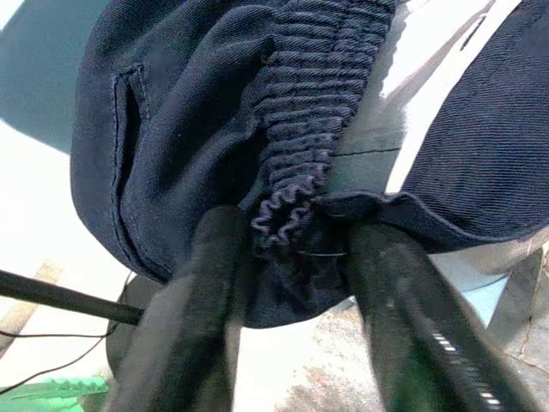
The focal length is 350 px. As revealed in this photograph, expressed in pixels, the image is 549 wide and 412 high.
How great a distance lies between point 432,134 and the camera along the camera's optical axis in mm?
90

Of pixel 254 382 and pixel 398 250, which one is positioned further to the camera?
pixel 254 382

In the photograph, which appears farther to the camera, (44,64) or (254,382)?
(254,382)

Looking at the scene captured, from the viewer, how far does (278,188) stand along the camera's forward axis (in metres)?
0.091

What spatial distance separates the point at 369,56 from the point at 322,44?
1.3 centimetres

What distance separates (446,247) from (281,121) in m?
0.052

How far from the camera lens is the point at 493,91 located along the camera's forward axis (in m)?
0.084

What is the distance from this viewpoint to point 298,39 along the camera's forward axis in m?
0.091

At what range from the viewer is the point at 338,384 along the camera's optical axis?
0.621m

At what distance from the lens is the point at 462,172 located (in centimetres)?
8.3

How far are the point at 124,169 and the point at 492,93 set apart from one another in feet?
0.376

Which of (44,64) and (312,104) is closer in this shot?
(312,104)

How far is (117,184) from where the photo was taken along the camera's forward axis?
0.406 ft

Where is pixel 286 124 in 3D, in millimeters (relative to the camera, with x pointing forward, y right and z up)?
(93, 3, 22)

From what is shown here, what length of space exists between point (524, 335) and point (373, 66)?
63.8cm

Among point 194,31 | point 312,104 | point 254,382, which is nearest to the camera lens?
point 312,104

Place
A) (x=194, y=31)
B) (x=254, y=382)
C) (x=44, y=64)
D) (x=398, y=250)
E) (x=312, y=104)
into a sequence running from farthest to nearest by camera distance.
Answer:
1. (x=254, y=382)
2. (x=44, y=64)
3. (x=194, y=31)
4. (x=312, y=104)
5. (x=398, y=250)

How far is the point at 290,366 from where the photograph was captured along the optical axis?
666mm

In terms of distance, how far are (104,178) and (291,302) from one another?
0.084 metres

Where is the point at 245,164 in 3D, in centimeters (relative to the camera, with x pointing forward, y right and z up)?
(10.1, -0.9, 1.2)

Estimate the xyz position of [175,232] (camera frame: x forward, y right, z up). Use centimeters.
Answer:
(10.8, -3.1, -0.9)

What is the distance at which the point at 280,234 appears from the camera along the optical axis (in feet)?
0.286

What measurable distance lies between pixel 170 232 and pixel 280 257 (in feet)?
0.128
